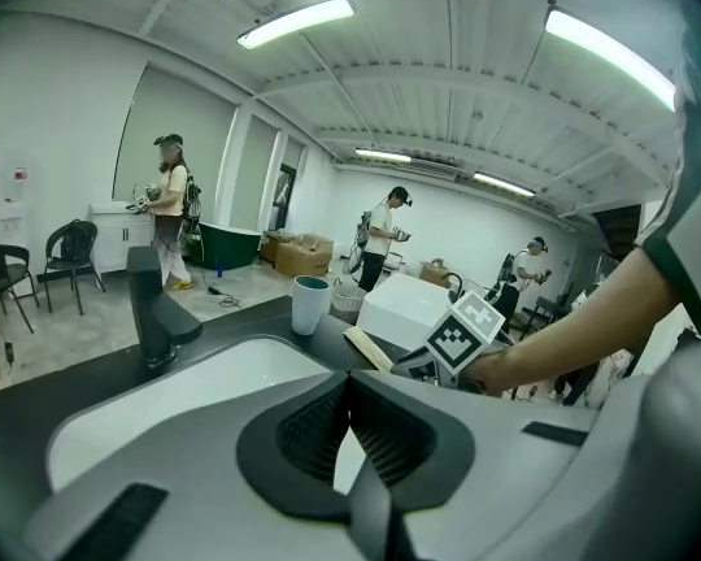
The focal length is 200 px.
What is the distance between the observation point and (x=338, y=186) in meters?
5.116

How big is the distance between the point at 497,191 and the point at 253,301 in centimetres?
543.0

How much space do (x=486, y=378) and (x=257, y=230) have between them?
4235 millimetres

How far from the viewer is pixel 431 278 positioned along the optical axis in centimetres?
428.3

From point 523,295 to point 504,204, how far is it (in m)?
2.263

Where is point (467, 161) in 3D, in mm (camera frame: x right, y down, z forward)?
(2391, -2392, 3287)

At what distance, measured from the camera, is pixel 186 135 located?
71.59 inches

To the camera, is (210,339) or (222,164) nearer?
(210,339)

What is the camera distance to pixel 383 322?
53.38 inches

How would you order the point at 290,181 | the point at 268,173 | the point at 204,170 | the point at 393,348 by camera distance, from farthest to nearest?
the point at 290,181
the point at 268,173
the point at 204,170
the point at 393,348

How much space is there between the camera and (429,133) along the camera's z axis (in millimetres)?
2822

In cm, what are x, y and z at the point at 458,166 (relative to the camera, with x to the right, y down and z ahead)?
(239.8, -248.8, 366.5)

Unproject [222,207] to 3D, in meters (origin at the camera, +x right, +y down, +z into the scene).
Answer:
(-2.076, -1.197, 2.734)

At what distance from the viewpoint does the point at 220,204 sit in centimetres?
269.8

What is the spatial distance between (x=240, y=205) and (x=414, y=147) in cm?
337.9

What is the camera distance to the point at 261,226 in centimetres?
372.0

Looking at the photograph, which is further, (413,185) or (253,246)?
(413,185)

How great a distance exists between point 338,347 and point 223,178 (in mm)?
3426

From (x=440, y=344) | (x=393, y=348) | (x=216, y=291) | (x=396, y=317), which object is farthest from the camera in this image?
(x=216, y=291)

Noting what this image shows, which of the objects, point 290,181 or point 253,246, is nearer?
point 253,246

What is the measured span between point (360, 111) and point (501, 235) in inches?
164.33

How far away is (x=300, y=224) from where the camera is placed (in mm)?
4689

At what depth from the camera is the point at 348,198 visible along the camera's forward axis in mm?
5082
